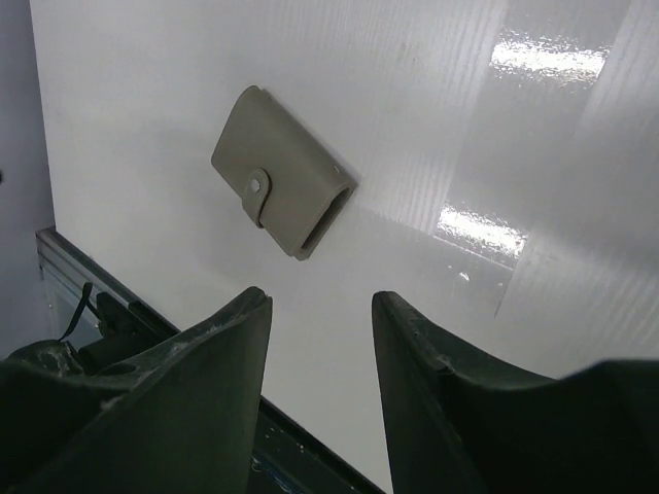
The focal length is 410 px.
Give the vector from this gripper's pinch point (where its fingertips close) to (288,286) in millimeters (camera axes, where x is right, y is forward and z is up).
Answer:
(-29, 177, -11)

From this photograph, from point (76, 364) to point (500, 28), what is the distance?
478 millimetres

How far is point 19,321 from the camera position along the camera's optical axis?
0.694 meters

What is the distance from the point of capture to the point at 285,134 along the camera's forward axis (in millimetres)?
272

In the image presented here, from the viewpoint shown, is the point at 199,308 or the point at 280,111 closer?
the point at 280,111

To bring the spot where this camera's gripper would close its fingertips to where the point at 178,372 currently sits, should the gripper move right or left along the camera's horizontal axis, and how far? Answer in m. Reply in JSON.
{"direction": "left", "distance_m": 0.024}

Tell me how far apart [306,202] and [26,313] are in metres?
0.674

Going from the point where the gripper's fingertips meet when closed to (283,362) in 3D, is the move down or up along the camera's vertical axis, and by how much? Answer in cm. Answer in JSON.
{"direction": "down", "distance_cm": 8.0}

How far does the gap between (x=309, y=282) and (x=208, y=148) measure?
137mm

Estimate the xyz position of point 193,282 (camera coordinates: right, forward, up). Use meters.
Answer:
(-0.132, 0.401, -0.033)

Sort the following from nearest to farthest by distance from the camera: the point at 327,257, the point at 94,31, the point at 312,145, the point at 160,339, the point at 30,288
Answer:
1. the point at 312,145
2. the point at 327,257
3. the point at 94,31
4. the point at 160,339
5. the point at 30,288

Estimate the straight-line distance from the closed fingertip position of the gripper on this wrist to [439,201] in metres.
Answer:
0.121

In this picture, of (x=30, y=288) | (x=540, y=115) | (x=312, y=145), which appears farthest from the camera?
(x=30, y=288)

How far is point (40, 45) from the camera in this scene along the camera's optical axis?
17.47 inches

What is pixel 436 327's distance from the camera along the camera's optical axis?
104 mm

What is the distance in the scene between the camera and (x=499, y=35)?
199mm

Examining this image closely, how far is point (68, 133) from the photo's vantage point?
0.459 m

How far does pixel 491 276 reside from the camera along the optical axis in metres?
0.234

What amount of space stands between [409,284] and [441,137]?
0.094 metres

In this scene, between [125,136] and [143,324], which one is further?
[143,324]

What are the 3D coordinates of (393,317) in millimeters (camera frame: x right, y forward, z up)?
(17, 110, -18)

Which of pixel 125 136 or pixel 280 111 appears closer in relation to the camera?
pixel 280 111

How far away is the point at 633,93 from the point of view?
178mm

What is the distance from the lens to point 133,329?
0.485 meters

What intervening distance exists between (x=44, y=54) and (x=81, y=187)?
0.146 m

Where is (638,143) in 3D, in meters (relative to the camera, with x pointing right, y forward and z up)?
(0.138, 0.181, 0.047)

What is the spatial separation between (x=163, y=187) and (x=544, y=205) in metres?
0.317
